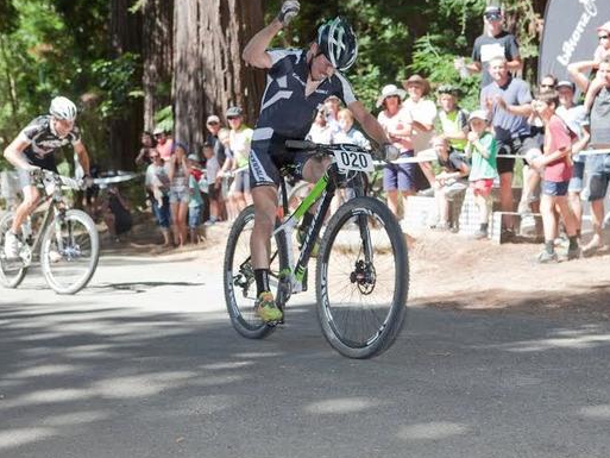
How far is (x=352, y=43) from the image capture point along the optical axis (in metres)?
6.99

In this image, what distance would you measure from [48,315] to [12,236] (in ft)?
9.19

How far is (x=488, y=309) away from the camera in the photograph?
9.59 metres

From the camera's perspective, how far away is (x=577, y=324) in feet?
28.0

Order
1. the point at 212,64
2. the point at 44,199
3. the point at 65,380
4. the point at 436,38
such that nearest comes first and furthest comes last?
the point at 65,380, the point at 44,199, the point at 212,64, the point at 436,38

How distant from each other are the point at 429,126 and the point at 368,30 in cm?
1085

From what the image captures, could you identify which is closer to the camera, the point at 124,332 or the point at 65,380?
the point at 65,380

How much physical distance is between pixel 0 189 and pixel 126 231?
28.6m

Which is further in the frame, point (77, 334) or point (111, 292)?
point (111, 292)

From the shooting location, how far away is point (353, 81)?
2312 centimetres

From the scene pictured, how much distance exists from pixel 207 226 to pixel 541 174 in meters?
6.50

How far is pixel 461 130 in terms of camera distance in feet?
46.3

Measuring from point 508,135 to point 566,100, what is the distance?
1000 mm

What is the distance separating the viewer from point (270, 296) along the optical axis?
24.3ft

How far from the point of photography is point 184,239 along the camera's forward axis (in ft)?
58.3

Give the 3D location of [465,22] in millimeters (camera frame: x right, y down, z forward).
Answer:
(3186, -4106, 22316)

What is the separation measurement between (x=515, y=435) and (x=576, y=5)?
9411mm

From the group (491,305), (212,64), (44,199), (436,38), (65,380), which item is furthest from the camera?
(436,38)

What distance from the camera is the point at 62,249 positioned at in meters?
11.6

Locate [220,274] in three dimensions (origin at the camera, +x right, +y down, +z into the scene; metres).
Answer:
(-1.02, 0.54, 13.56)

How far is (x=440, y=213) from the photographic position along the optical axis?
14.1 metres

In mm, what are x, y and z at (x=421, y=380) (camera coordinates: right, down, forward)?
(630, 817, 6090)

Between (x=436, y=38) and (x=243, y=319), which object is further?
(x=436, y=38)
